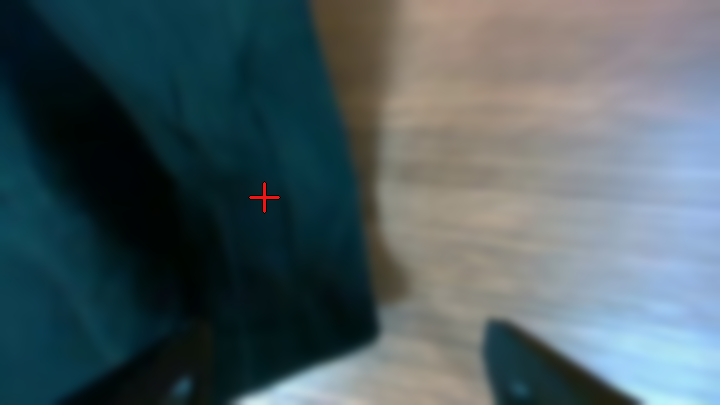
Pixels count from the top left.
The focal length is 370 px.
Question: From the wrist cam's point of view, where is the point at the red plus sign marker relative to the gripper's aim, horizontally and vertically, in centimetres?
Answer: The planar move that aligns the end effector with the point at the red plus sign marker is 3.7 cm left and 1.2 cm up.

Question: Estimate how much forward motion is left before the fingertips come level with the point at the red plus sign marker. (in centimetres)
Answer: Looking down the gripper's axis, the fingertips are behind the point at the red plus sign marker by 6.1 cm.

